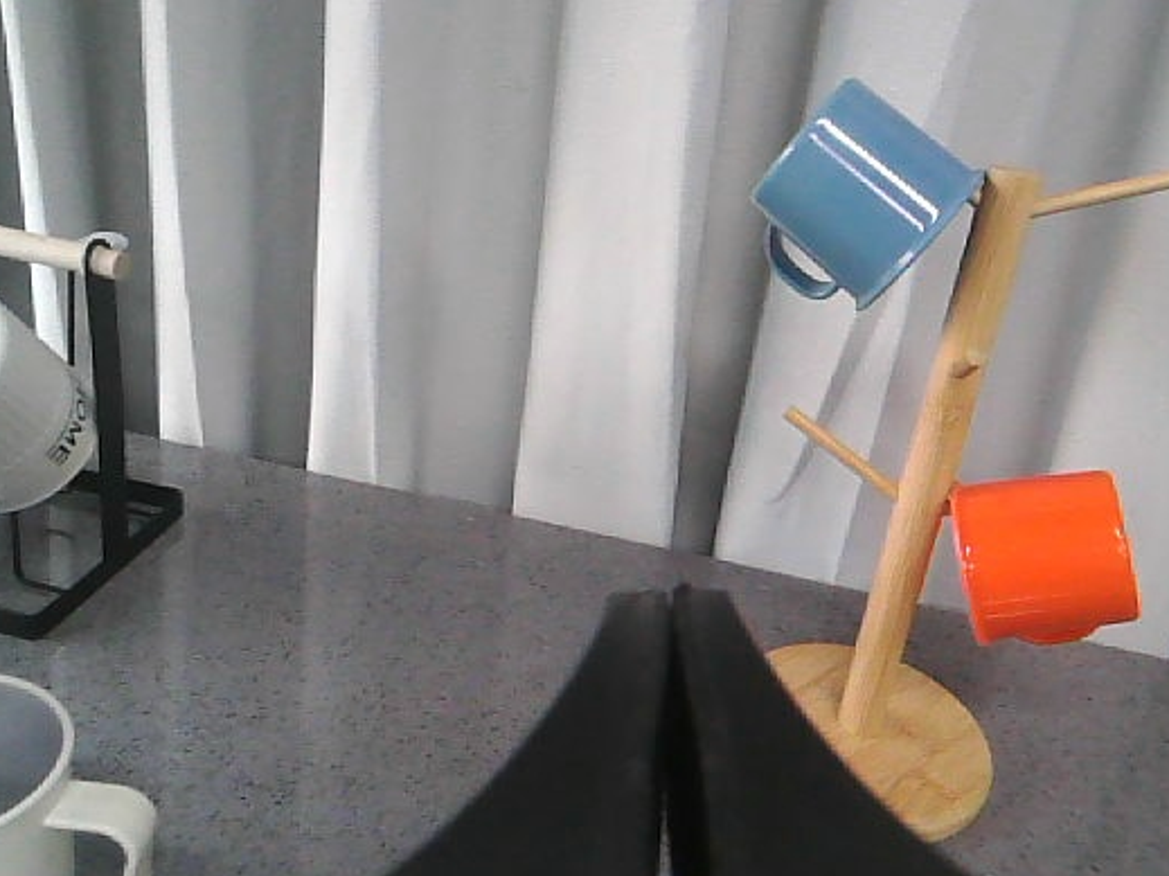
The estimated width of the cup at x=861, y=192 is 6.6 centimetres.
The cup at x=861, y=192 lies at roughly 43.0 centimetres from the camera.
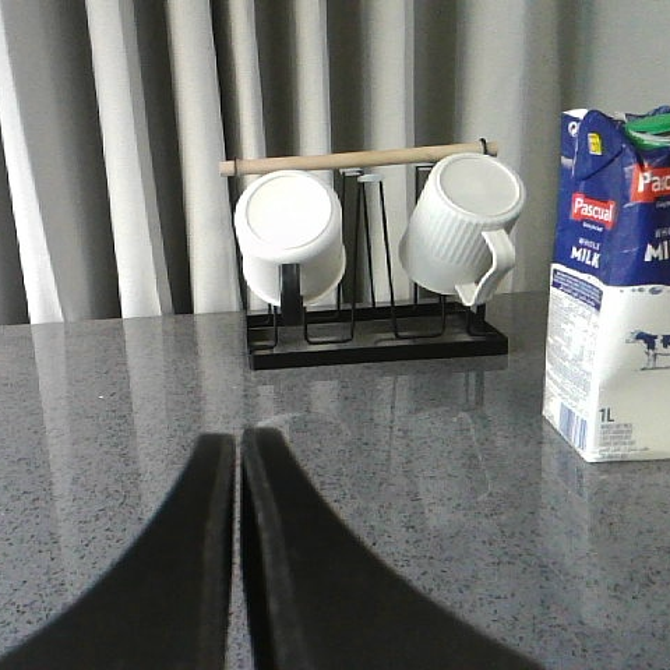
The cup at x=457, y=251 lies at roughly 55.1 centimetres from the camera.
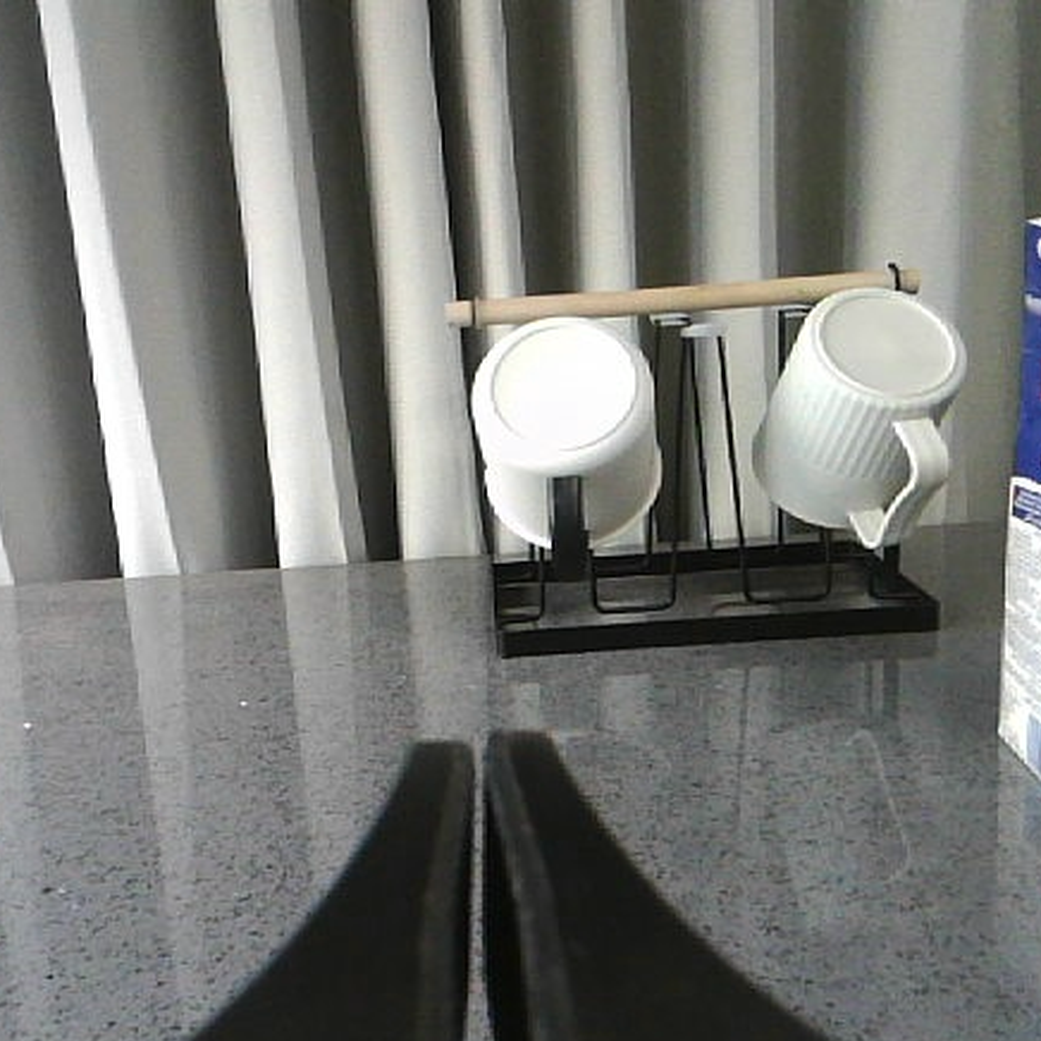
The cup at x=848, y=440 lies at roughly 54.7 centimetres from the camera.
